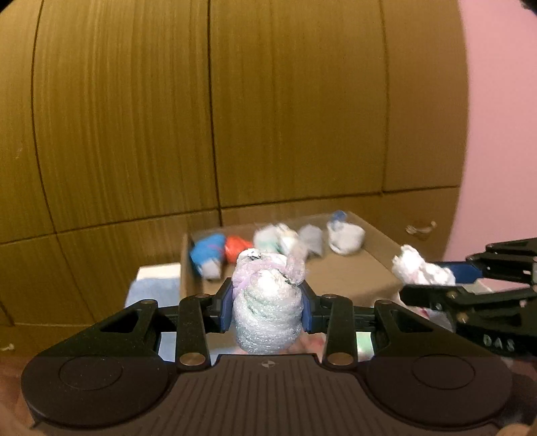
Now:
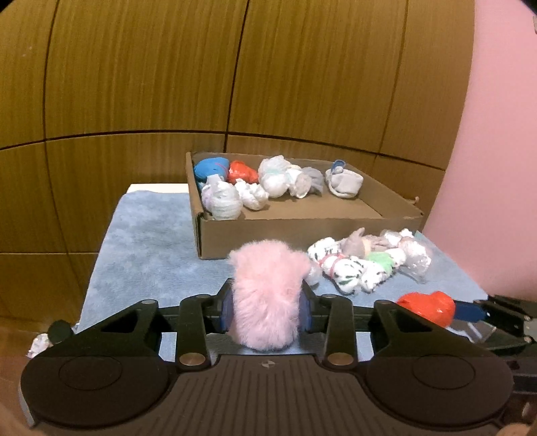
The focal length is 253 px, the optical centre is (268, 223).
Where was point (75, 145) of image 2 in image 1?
[82, 236]
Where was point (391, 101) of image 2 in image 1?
[386, 133]
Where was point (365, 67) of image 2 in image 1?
[350, 105]
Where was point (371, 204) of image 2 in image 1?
[375, 255]
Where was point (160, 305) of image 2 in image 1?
hidden
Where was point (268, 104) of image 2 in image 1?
[253, 172]
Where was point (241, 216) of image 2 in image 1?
hidden
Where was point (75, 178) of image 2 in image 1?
[89, 264]
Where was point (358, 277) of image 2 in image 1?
hidden
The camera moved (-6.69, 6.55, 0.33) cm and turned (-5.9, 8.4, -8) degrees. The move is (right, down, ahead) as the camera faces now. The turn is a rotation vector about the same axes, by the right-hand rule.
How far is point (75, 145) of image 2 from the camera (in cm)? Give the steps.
Match in image 1: (82, 236)
Lens distortion: too large to triangulate
Depth by eye ≈ 30.6 cm
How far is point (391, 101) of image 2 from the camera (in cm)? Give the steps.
Match in image 1: (386, 133)
Lens distortion: too large to triangulate
Depth by eye ≈ 44.1 cm
